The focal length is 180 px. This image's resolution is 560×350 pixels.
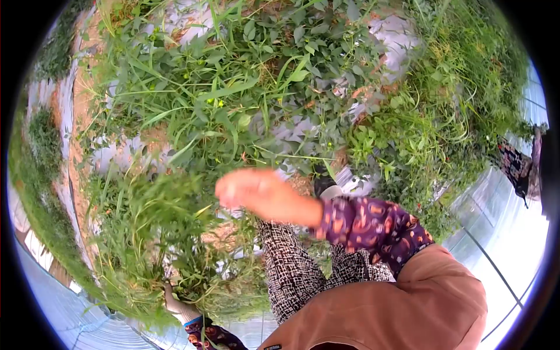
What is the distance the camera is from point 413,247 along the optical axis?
20.6cm

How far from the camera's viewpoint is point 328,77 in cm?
61.7

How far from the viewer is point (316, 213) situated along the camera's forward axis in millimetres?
269

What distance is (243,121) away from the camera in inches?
18.06

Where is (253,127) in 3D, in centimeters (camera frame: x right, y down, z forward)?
(-12.2, -21.4, 76.7)

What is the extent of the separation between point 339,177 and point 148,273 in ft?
3.349

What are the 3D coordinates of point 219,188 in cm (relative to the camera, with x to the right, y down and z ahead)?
(-9.6, 1.9, 26.5)

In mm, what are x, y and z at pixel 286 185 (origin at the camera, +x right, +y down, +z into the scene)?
(8, 13, 249)

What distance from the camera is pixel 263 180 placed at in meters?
0.249

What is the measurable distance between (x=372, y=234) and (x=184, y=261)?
1.613 ft

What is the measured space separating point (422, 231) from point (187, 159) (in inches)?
21.32

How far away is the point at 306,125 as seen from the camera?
76.8 cm

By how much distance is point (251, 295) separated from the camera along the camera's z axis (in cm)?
160.6

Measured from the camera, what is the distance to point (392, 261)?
228 millimetres

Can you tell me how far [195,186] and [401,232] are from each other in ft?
1.753

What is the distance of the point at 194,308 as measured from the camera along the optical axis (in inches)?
13.90
